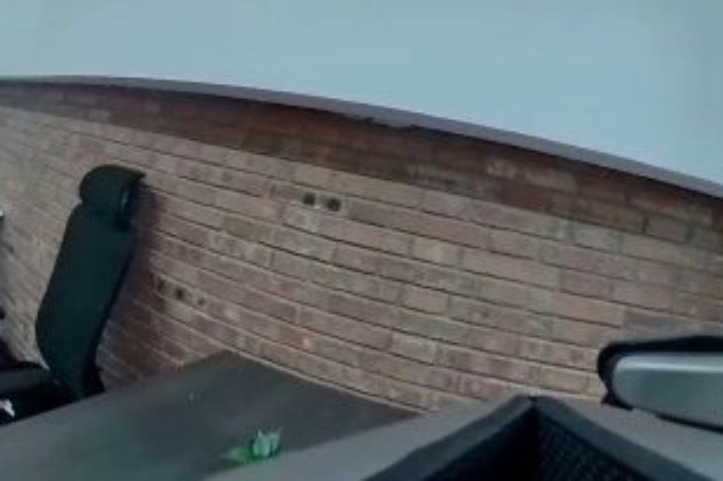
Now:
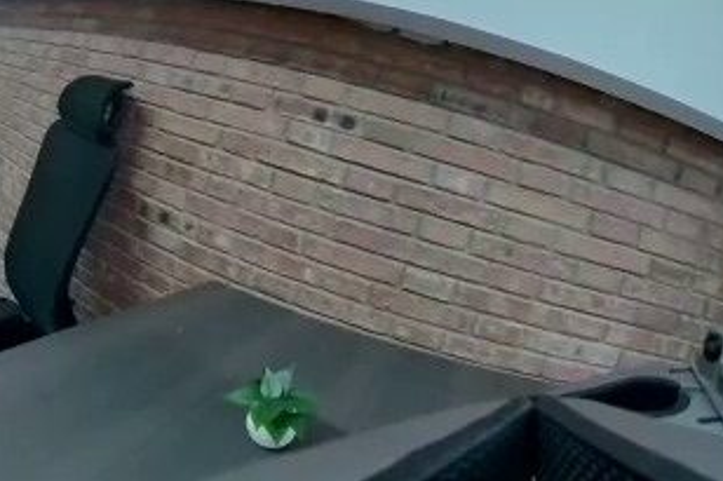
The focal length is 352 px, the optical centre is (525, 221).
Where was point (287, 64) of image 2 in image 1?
[279, 154]
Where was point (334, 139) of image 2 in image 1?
[323, 221]
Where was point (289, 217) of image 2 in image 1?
[288, 291]
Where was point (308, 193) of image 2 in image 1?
[303, 270]
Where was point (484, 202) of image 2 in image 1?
[459, 269]
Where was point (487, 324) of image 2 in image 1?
[470, 383]
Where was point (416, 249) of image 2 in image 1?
[400, 316]
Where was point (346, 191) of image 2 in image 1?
[336, 266]
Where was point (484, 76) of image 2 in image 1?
[451, 153]
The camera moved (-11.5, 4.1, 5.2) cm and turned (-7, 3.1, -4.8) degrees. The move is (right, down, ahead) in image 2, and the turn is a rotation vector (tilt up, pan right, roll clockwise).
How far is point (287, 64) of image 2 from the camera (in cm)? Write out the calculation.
In image 1: (279, 154)
Lens distortion: too large to triangulate
Depth by eye: about 70.9 cm
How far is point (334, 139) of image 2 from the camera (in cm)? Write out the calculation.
In image 1: (323, 221)
Lens distortion: too large to triangulate
Depth by eye: about 73.1 cm
